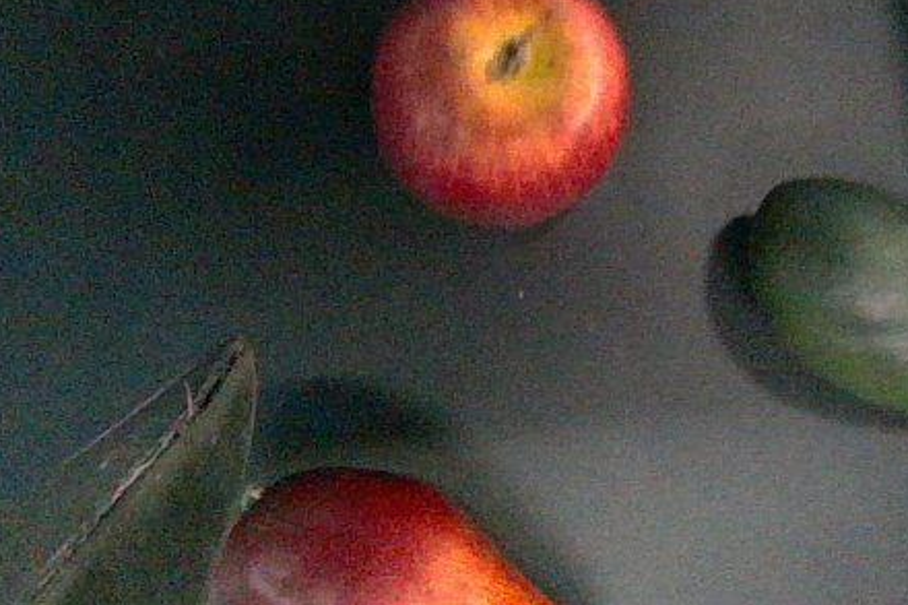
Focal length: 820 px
After rotating the image 360 degrees, is the apple on the right or left of the green fruit @ 880,296? left
Looking at a see-through print of this image from behind, is the apple to the right or left of the green fruit @ 880,296? right
To make more packing room between the gripper and the red-orange pear-shaped fruit @ 393,581, which direction should the red-orange pear-shaped fruit @ 393,581 be pushed, as seen from the camera, right or left? left
Taking the top-left corner as the origin, which would have the minimum y pixel coordinate, the red-orange pear-shaped fruit @ 393,581 or the apple? the apple
